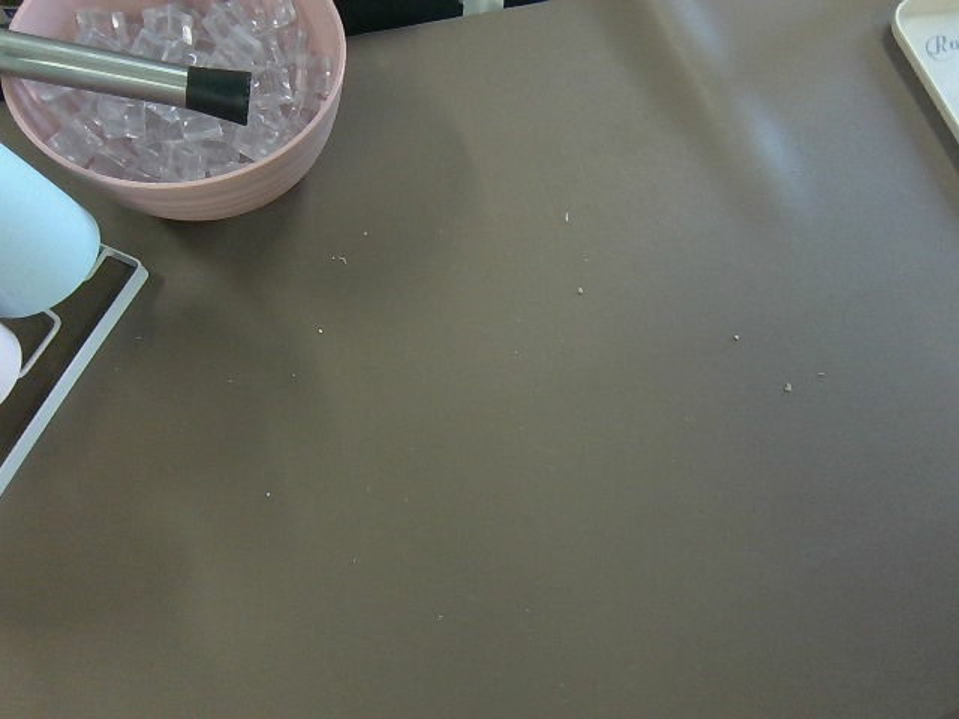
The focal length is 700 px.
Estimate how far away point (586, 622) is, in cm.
41.6
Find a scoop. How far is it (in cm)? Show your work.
Pixel: (212, 90)
Edge pixels: (120, 95), (127, 55)
Size in pixels = √((127 - 120)² + (95 - 55)²) = 41 px
Actual size ≈ 2.3 cm
Depth = focal length · actual size / size in pixels = 700 · 2.3 / 41 = 39.3 cm
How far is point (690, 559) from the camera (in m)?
0.434
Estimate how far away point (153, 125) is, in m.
0.442
